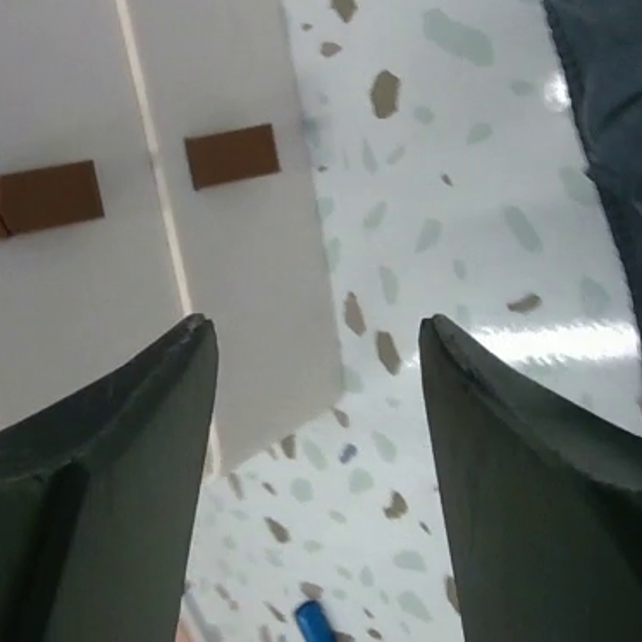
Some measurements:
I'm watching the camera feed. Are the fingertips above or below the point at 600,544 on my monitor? Above
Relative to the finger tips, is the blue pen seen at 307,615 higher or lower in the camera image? Lower
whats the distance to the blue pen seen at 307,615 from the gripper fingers About 12.3 in
